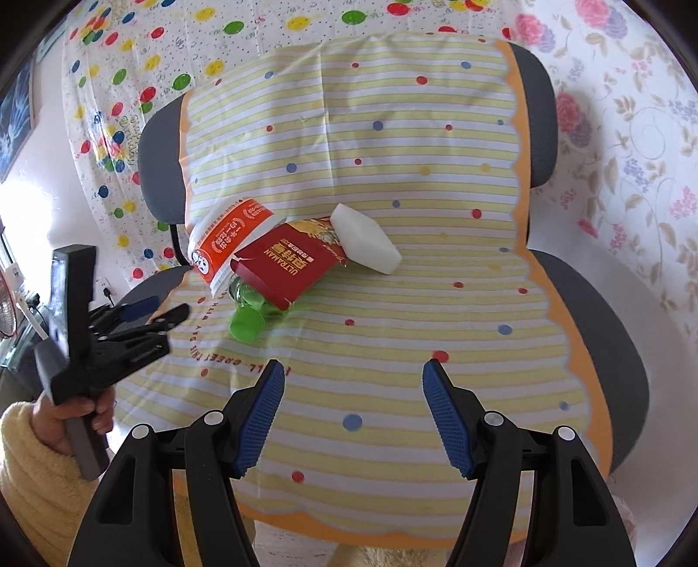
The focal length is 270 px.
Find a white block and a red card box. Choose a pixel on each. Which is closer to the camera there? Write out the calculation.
White block: pixel (366, 240), depth ~ 31.6 cm
Red card box: pixel (284, 266), depth ~ 25.6 cm
Comparison: 25.6 < 31.6
Closer: red card box
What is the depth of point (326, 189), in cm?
37.4
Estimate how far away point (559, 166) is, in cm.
48.0
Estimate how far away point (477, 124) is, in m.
0.29
